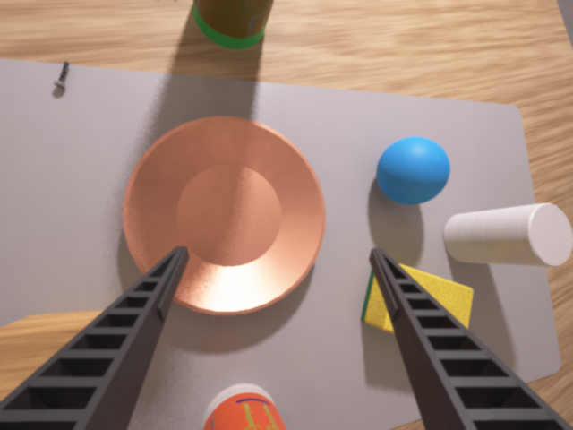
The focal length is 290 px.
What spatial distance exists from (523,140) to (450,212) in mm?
160

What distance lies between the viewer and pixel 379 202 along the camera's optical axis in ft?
0.95

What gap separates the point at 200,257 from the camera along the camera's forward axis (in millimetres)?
228

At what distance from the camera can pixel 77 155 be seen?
0.21 meters

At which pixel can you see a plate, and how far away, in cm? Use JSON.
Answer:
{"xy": [226, 213], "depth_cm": 23.8}

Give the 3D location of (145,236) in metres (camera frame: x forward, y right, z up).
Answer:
(0.205, -0.101, -0.016)

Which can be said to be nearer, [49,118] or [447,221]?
[49,118]

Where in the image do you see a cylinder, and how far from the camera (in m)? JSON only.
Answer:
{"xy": [511, 236], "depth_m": 0.241}

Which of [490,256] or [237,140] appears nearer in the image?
[237,140]

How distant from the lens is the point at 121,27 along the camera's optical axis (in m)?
0.23

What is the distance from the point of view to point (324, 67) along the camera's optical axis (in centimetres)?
28.8

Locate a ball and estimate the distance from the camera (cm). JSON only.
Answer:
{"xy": [413, 170], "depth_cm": 23.7}

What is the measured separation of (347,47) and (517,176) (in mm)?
263

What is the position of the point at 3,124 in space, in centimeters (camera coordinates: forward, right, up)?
(20.2, -20.0, 6.4)

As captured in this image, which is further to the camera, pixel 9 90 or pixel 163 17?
pixel 163 17

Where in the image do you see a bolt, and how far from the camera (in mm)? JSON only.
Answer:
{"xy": [62, 76], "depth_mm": 212}

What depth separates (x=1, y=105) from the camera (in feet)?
0.67

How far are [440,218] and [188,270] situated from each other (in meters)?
0.26

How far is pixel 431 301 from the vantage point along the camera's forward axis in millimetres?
109

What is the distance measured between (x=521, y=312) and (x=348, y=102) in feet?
1.02

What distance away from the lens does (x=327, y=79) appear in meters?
0.29
